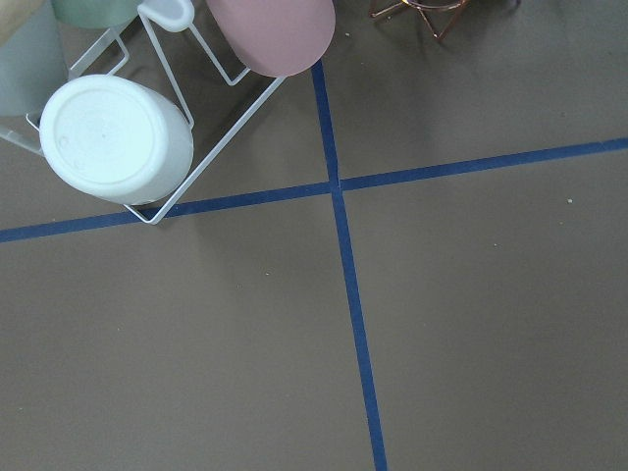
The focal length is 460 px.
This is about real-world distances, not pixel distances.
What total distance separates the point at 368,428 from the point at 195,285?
0.598 ft

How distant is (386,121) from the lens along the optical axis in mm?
384

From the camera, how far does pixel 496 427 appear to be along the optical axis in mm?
377

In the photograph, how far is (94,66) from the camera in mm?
371

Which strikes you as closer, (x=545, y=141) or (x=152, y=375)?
(x=152, y=375)

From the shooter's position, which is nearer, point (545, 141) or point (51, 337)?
point (51, 337)

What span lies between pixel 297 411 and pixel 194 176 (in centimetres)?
20.8

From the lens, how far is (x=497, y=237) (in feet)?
1.260

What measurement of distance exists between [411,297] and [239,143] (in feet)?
0.625

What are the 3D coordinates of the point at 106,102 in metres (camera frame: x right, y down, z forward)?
(-0.096, -0.063, 0.211)

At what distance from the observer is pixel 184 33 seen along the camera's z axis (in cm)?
37.8

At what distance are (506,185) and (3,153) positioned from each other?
414 millimetres

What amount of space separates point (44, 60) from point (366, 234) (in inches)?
9.94

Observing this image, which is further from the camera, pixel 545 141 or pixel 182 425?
pixel 545 141

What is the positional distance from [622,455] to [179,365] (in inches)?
14.84

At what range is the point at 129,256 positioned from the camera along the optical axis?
368mm

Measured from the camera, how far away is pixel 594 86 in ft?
1.295

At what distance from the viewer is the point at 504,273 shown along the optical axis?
0.383 m

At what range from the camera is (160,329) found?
1.201 ft

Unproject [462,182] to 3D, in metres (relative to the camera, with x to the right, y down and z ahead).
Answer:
(0.125, -0.047, 0.385)

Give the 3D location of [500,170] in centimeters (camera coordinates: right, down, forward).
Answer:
(15.8, -5.8, 38.7)
